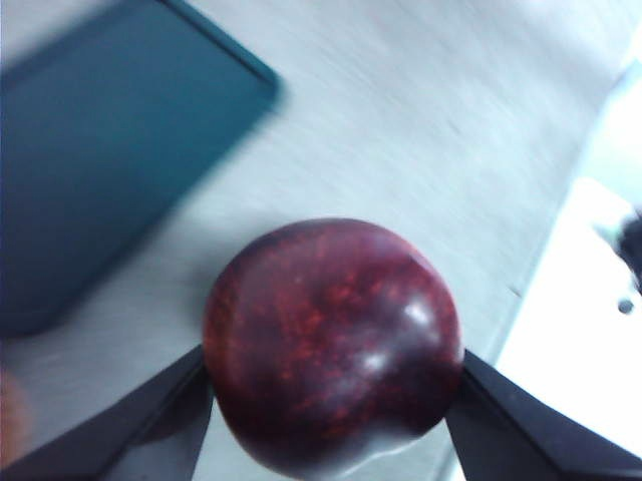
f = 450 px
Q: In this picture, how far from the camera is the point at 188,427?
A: 10.1 cm
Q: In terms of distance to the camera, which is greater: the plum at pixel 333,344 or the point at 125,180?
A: the point at 125,180
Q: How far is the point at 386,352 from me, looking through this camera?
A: 8.4 cm
